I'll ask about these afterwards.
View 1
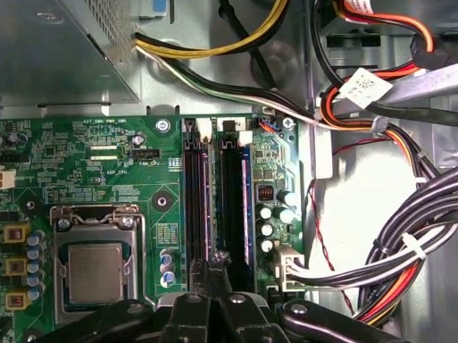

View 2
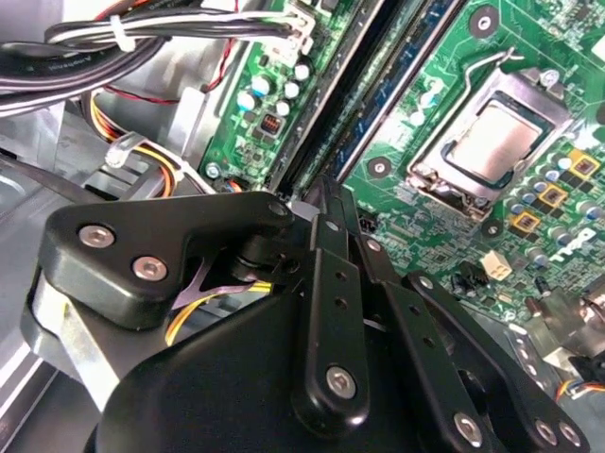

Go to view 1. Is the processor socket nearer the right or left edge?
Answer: Left
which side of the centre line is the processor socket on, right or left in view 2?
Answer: Right
